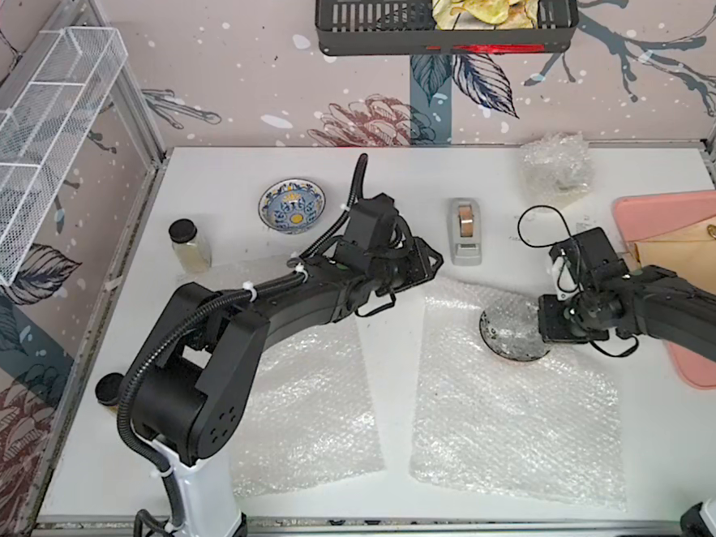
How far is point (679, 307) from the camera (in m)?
0.607
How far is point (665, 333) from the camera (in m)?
0.630
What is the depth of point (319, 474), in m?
0.820
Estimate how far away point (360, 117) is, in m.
1.224
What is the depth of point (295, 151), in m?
1.251
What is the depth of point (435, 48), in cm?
91.3
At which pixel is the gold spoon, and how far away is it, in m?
(713, 229), 1.084 m
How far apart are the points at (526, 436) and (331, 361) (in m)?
0.313
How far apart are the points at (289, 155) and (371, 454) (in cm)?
65.7
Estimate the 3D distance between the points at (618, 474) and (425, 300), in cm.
38.1
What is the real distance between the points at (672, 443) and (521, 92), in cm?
67.5
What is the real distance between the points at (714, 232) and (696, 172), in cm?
18.4
